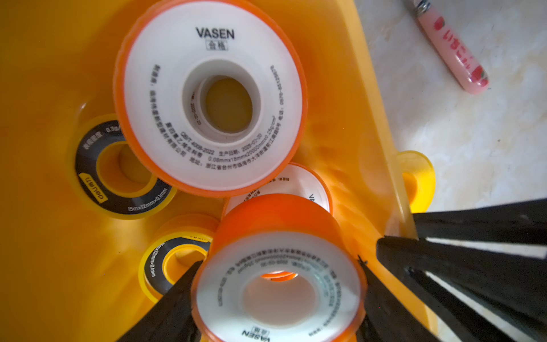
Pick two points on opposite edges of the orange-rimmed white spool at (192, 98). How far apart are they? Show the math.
True size: about 7.0 cm
Edge pixels: (114, 98), (306, 98)
Apparent size = 306 - 114 = 192 px
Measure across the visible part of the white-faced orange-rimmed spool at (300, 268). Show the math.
True size: about 5.8 cm
Edge pixels: (200, 268), (360, 268)
Apparent size = 360 - 200 = 160 px
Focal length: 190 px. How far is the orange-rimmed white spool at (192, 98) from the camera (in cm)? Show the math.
Distance = focal length * true size / apparent size = 190 * 7.0 / 192 = 6.9 cm
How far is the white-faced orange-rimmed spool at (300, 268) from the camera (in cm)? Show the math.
Distance = focal length * true size / apparent size = 190 * 5.8 / 160 = 6.9 cm
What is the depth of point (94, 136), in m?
0.09
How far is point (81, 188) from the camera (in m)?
0.10
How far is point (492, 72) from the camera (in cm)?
15.4
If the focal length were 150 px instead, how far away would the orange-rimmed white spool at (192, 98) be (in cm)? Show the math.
Distance = focal length * true size / apparent size = 150 * 7.0 / 192 = 5.5 cm
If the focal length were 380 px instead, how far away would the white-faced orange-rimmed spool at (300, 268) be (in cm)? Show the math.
Distance = focal length * true size / apparent size = 380 * 5.8 / 160 = 13.8 cm
